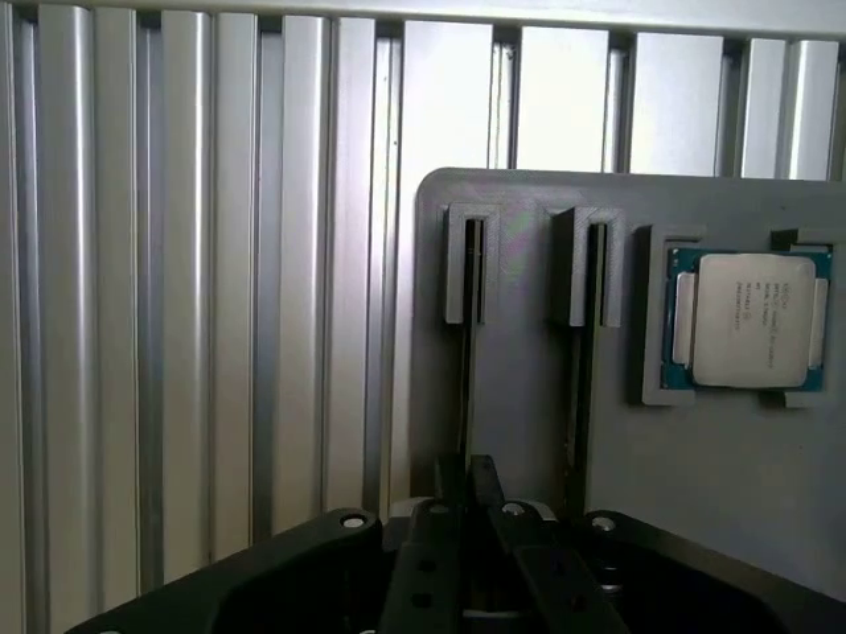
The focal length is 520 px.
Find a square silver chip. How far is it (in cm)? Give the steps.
Position in the image: (754, 296)
Opposite edges: (750, 388), (757, 253)
Span in the image = sqrt((757 - 750)^2 + (388 - 253)^2) = 135 px
Physical span ≈ 4.3 cm
Distance = focal length * physical span / span in the image = 520 * 4.3 / 135 = 16.6 cm
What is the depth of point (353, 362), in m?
0.18
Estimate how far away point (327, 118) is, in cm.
17.8
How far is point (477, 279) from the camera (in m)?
0.15
